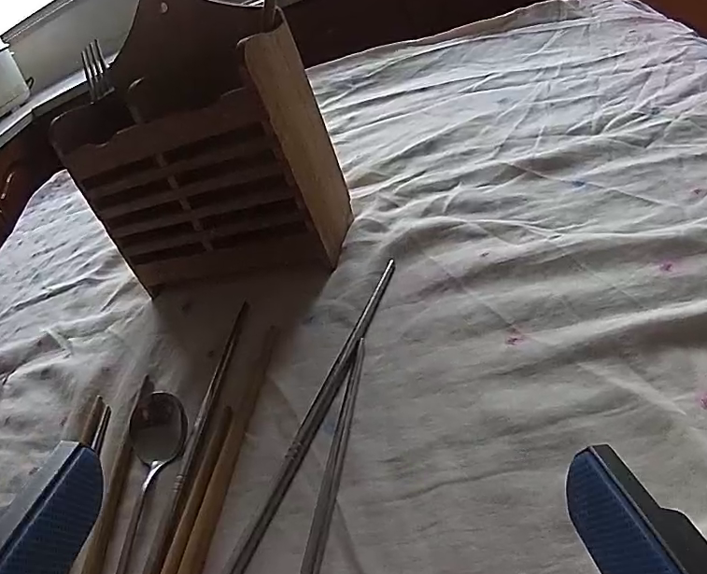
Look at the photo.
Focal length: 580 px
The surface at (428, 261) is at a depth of 31 centimetres.
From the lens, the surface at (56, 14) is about 177 centimetres away.
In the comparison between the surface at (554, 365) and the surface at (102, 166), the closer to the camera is the surface at (554, 365).
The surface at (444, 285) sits 29 centimetres from the camera.
